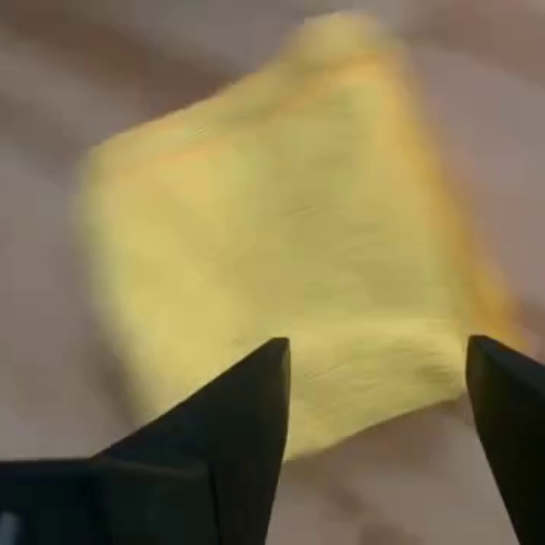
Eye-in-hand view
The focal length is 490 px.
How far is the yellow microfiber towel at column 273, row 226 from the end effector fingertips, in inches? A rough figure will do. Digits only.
5
